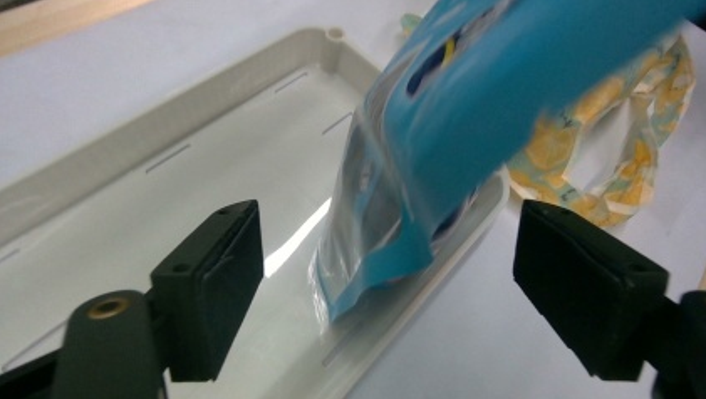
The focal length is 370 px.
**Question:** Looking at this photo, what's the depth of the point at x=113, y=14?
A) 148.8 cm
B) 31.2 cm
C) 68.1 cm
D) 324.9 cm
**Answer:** B) 31.2 cm

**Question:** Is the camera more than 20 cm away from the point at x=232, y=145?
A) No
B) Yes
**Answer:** B) Yes

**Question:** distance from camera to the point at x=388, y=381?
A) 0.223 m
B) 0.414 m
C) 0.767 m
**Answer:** A) 0.223 m

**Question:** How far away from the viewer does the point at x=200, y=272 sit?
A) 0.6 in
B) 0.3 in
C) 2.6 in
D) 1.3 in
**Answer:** C) 2.6 in

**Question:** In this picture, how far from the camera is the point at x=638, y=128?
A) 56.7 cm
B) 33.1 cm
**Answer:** B) 33.1 cm

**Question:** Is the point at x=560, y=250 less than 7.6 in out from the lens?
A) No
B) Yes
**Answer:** B) Yes

